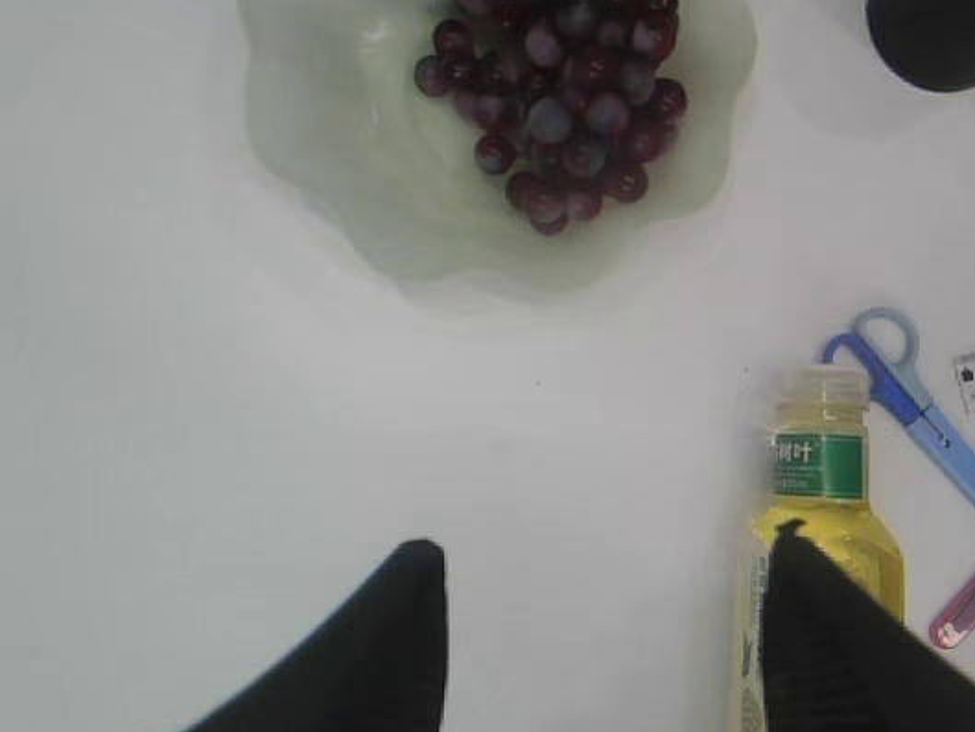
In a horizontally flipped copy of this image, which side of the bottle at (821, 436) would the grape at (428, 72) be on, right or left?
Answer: right
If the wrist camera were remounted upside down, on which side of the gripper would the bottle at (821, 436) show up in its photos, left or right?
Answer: left
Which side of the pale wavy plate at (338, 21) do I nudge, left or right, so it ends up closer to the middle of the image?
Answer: left
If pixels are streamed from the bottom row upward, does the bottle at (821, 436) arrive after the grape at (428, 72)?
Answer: no
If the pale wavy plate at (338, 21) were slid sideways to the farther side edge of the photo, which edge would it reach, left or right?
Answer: right
